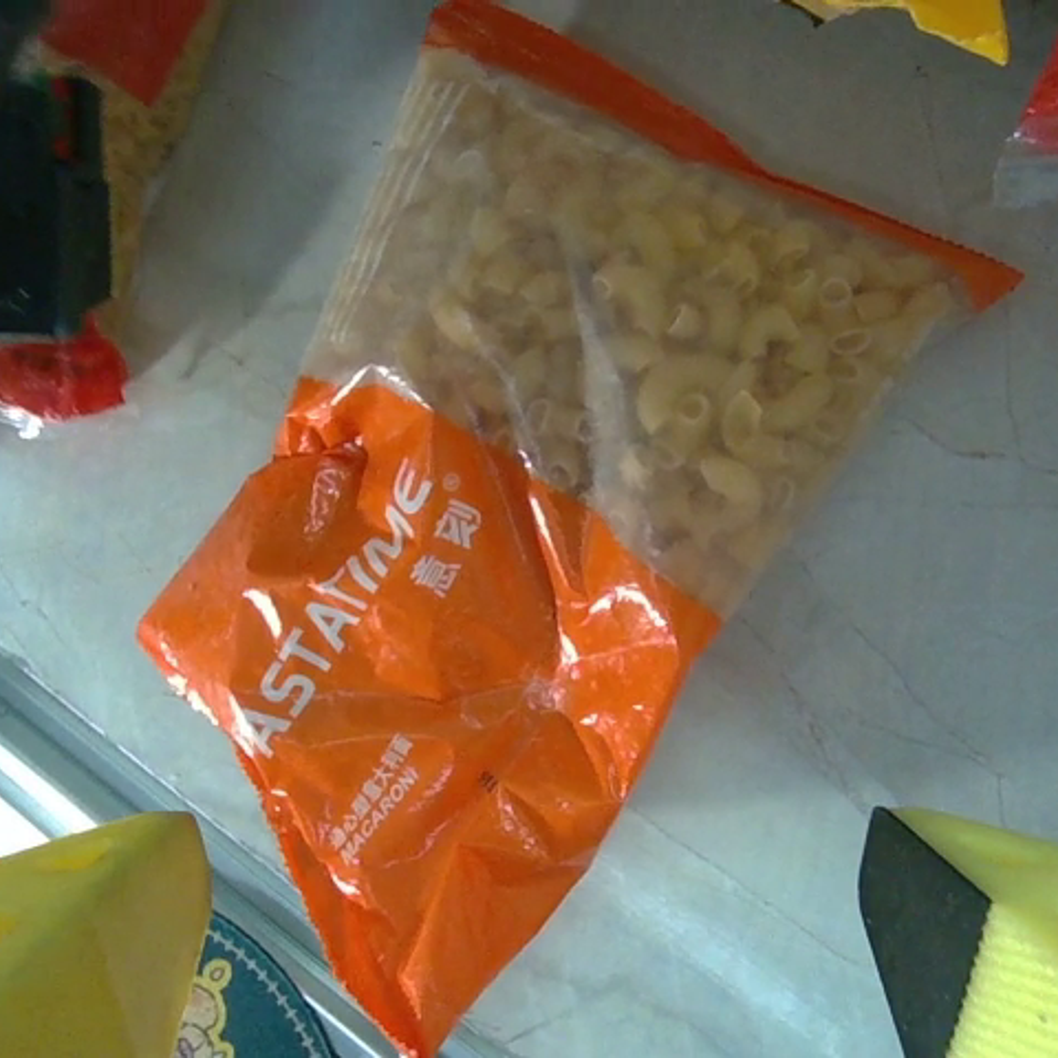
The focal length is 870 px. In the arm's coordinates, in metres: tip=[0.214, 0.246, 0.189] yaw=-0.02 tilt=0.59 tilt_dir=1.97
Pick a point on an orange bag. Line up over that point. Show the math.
Orange bag: at (607, 342)
Where the gripper would land: (669, 708)
Offset right in the image ~ -0.012 m
Offset up in the image ~ 0.093 m
Image right, in the arm's axes = (cos(yaw), sin(yaw)) = (cos(-0.02), sin(-0.02)) = (1.000, -0.020)
Image up, in the arm's axes = (-sin(yaw), cos(yaw)) = (0.020, 1.000)
Move = offset right * image right + offset up * image up = -0.012 * (1.000, -0.020) + 0.093 * (0.020, 1.000) = (-0.010, 0.093) m
Goal = tip + move = (0.214, 0.246) + (-0.010, 0.093) = (0.204, 0.339) m
Distance to move = sqrt((-0.010)**2 + 0.093**2) = 0.094 m
Lined up to begin with (within 0.02 m)? 0.094 >= 0.02, so no
